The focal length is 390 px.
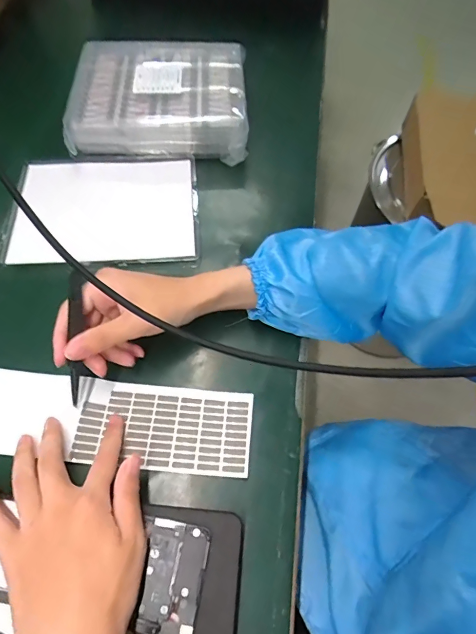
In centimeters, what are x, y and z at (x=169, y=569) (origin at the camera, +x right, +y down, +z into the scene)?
(-4.8, 17.7, 27.1)

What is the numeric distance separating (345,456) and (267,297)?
27.2 centimetres

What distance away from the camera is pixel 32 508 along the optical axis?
26.8 cm

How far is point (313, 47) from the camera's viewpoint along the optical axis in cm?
69.7

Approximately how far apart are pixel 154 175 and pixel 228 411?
0.316 meters

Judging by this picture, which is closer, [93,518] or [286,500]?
[93,518]

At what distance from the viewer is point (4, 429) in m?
0.336

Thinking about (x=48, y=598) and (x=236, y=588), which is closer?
(x=48, y=598)

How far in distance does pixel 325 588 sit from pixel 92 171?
0.548 m

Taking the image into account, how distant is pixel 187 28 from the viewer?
2.364 feet

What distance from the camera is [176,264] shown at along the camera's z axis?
42.6cm

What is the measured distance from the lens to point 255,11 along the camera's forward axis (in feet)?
2.160

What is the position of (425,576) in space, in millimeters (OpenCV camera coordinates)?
(139, 193, 288)

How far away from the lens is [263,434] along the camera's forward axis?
1.122 feet

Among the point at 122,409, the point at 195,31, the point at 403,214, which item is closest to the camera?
the point at 122,409

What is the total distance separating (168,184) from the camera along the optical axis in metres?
0.495

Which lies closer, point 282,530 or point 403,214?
point 282,530

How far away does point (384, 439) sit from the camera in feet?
1.725

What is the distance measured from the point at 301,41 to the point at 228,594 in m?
0.800

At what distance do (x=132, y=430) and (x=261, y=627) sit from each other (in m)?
0.177

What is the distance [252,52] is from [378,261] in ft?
1.848

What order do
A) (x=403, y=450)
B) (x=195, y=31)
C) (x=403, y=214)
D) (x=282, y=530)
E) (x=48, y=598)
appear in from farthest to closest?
(x=403, y=214)
(x=195, y=31)
(x=403, y=450)
(x=282, y=530)
(x=48, y=598)

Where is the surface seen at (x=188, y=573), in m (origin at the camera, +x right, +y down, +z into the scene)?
(-0.035, 0.179, 0.269)
